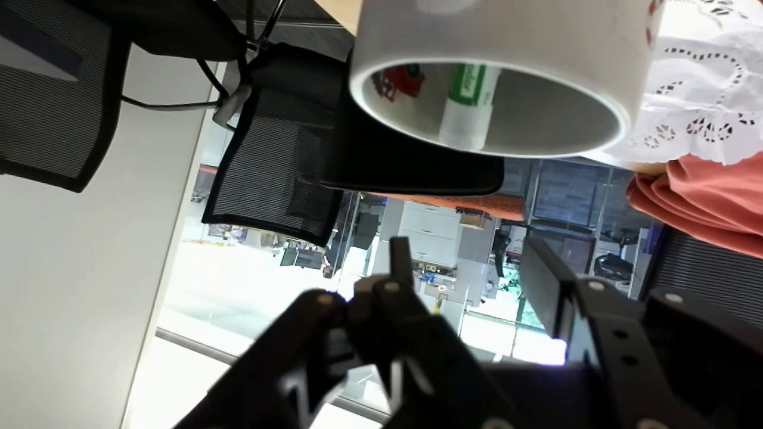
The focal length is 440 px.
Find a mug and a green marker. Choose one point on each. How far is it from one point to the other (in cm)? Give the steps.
Mug: pixel (563, 49), depth ≈ 9.0 cm
Green marker: pixel (465, 127), depth ≈ 17.0 cm
Difference across the image ≈ 0.6 cm
Depth difference = 17.0 - 9.0 = 8.0 cm
Total distance = √(difference across the image² + depth difference²) = √(0.6² + 8.0²) = 8.0 cm
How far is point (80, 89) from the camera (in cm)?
122.3
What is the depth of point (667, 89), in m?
0.268
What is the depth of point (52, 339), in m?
1.733
